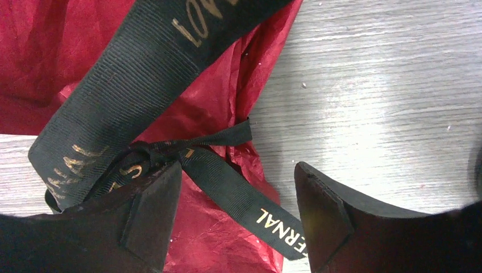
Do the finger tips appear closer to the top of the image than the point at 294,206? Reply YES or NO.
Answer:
YES.
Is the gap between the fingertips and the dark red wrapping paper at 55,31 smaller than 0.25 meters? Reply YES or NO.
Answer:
YES.
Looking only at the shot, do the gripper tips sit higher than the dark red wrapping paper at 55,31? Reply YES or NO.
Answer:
NO.
